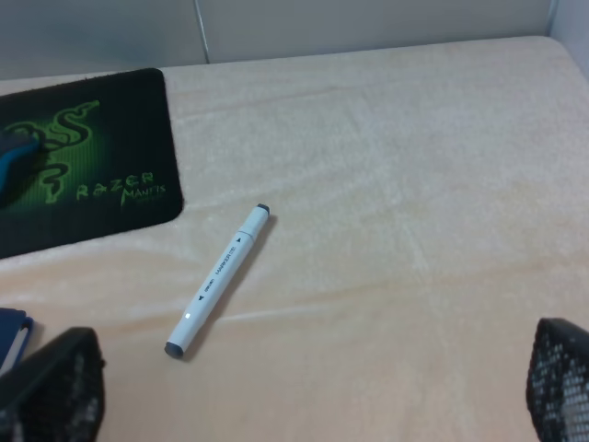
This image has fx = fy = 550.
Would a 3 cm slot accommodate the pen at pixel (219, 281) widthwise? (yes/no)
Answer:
yes
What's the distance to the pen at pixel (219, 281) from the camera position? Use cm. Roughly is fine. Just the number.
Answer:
42
